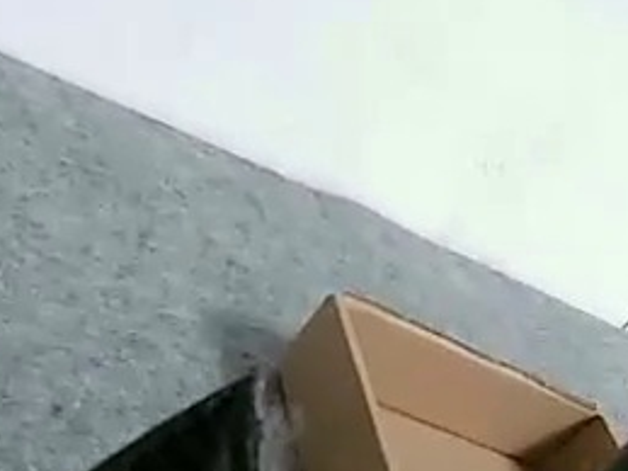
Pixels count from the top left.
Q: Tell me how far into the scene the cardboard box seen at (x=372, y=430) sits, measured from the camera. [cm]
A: The depth is 35.1 centimeters.
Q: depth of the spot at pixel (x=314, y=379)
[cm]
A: Looks like 39.4 centimeters.
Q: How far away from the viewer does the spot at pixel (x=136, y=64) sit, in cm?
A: About 50.5 centimeters.
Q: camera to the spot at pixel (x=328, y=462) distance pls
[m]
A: 0.366 meters or so.
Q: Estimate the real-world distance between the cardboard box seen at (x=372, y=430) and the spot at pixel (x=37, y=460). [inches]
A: Best guess: 4.2 inches.
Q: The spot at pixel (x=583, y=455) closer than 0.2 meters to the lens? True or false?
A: false
